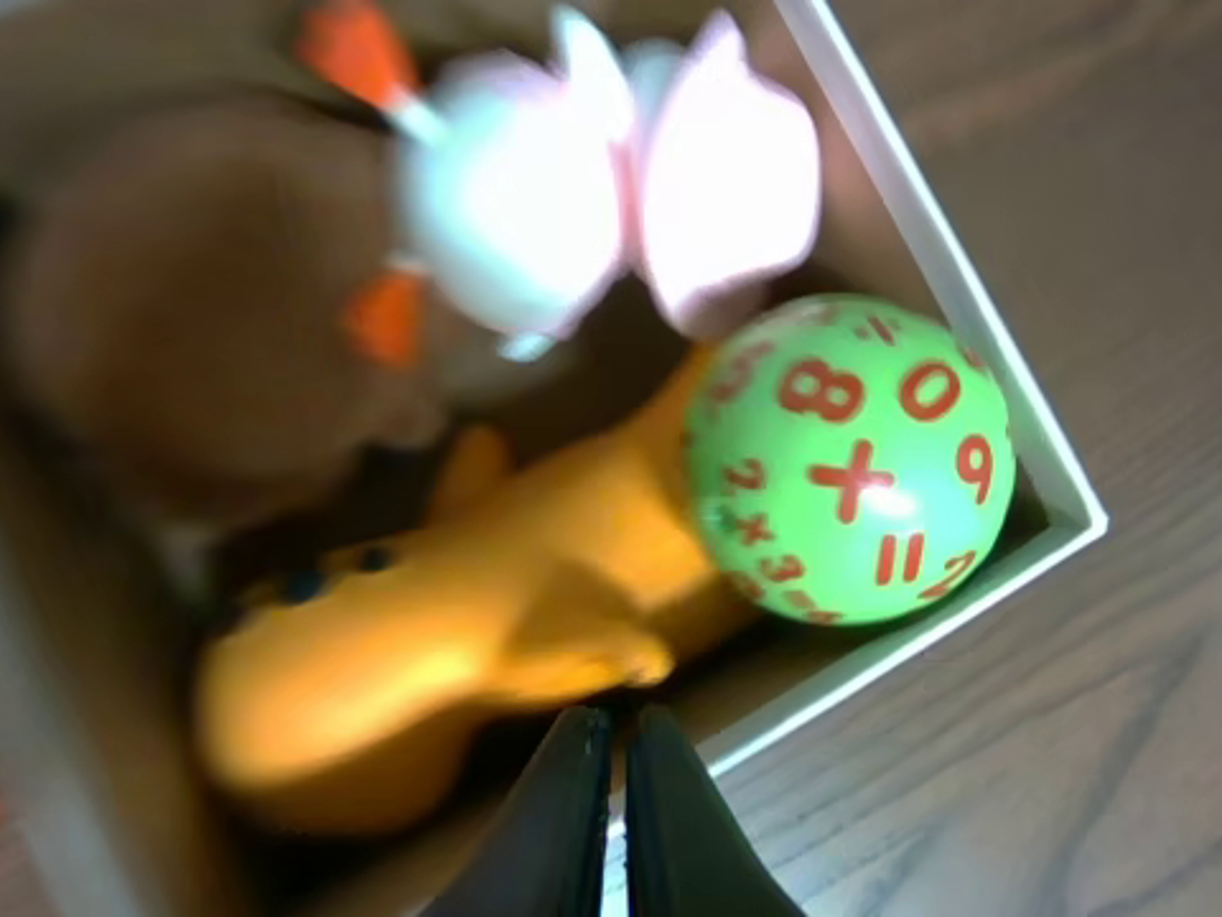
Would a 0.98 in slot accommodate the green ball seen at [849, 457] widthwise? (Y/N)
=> N.
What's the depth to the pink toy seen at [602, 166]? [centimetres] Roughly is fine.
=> Close to 16 cm.
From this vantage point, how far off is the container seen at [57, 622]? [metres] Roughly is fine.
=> Estimated at 0.15 m.
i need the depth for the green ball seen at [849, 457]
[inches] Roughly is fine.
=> It's about 5 in away.
